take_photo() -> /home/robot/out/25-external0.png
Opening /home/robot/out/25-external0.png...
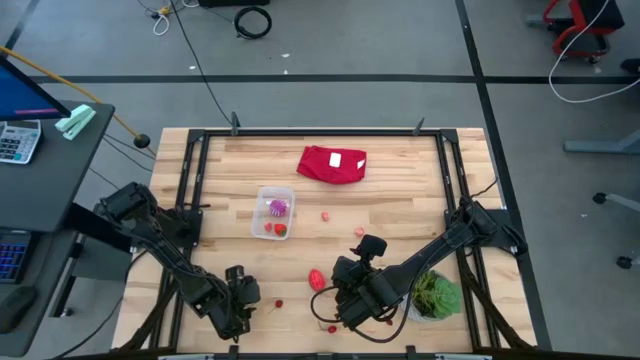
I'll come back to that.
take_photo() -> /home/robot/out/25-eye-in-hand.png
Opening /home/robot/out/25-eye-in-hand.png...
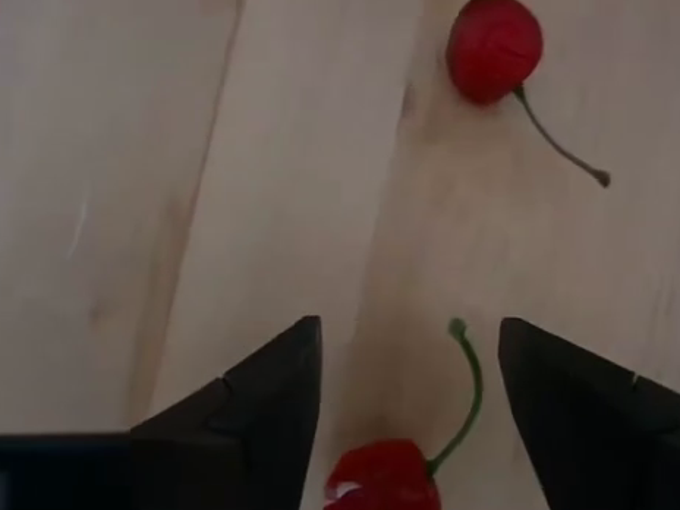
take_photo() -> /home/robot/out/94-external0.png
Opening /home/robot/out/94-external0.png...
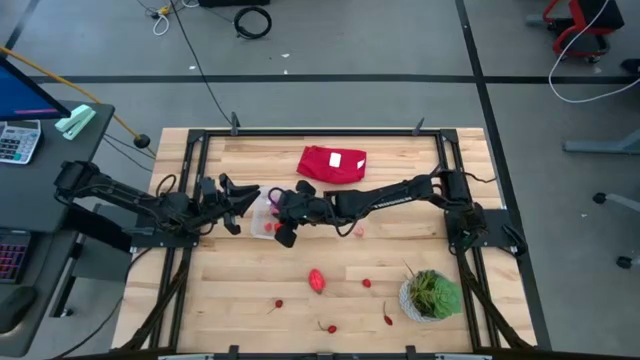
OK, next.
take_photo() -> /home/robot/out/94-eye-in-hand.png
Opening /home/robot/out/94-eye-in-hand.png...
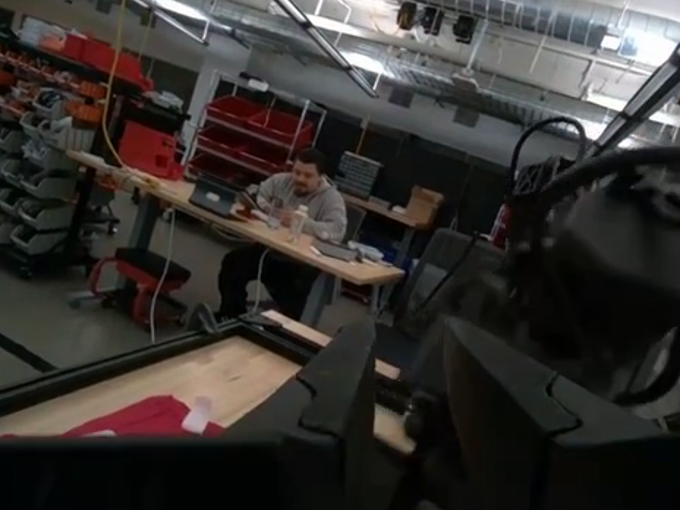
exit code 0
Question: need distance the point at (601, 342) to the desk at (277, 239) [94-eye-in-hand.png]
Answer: 2229 millimetres.

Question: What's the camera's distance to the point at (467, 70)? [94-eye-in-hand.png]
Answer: 4552 millimetres.

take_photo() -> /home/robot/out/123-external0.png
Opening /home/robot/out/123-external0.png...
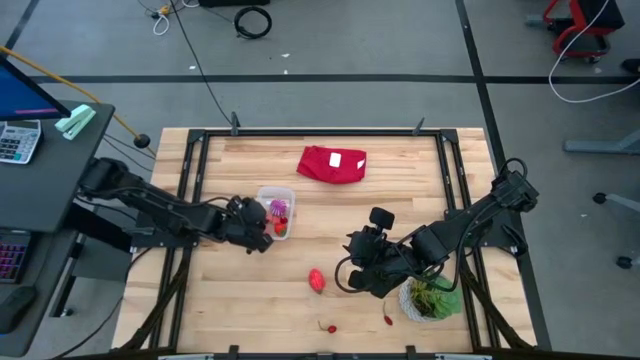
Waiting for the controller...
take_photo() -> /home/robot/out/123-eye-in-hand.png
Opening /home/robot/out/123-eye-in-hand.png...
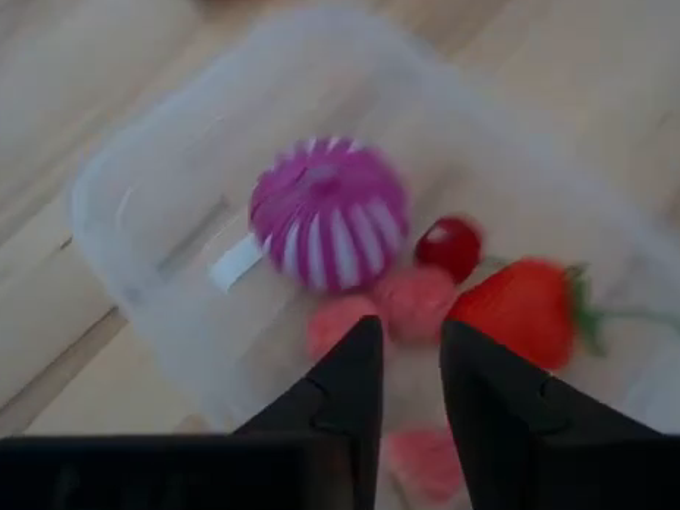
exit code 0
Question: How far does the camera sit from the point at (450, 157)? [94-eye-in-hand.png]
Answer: 4873 millimetres.

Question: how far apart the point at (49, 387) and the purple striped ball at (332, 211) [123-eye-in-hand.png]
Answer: 129 millimetres.

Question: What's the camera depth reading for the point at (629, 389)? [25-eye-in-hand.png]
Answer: 68 millimetres.

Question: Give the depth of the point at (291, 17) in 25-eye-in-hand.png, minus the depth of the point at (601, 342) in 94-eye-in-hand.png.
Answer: -67 millimetres.

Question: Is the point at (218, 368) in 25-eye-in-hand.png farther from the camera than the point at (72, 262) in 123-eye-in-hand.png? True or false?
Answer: False.

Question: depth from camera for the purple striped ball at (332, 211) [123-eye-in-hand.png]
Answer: 149 millimetres.

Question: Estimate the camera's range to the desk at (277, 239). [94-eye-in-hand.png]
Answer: 2381 millimetres.

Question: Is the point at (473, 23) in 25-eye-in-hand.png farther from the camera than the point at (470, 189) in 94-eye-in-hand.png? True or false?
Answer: False.

